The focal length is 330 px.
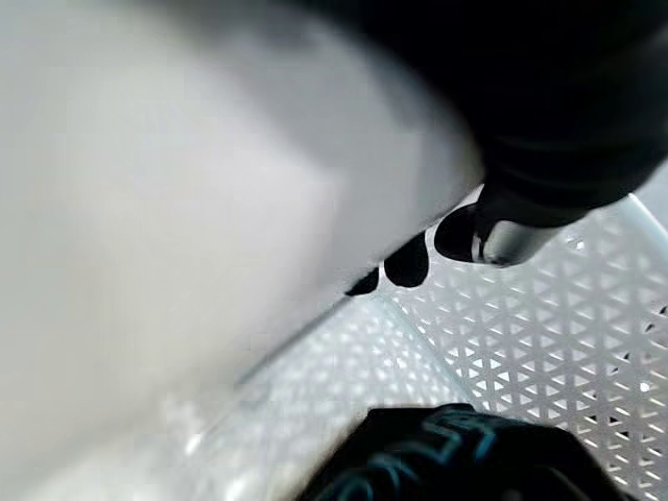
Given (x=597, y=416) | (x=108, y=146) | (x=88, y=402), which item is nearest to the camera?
(x=108, y=146)

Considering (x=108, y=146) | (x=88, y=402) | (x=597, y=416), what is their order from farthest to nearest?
1. (x=597, y=416)
2. (x=88, y=402)
3. (x=108, y=146)

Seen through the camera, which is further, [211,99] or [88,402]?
[88,402]

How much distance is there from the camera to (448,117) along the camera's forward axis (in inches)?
2.28

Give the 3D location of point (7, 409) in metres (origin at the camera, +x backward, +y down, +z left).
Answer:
(-0.067, 0.029, 0.069)

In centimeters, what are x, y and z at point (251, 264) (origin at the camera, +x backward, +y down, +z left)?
(-7.0, -0.1, 1.9)

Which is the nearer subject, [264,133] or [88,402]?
[264,133]

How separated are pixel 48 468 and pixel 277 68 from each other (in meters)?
0.119

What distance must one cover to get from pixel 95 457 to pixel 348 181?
125mm

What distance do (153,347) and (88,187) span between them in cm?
3.6

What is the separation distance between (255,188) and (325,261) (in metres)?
0.025

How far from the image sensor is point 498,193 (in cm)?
6.7

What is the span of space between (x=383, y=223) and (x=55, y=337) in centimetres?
6.7

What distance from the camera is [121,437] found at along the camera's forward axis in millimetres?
116

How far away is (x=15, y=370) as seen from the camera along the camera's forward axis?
2.42 inches

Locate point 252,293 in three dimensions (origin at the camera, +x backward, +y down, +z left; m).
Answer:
(-0.075, 0.006, 0.020)

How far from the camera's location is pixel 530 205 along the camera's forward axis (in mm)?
63

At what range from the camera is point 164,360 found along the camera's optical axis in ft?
0.248

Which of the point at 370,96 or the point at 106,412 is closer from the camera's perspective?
the point at 370,96

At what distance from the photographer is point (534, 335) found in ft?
0.615

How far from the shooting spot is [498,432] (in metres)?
0.082

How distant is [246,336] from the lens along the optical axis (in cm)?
8.3

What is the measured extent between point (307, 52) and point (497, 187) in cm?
4.4
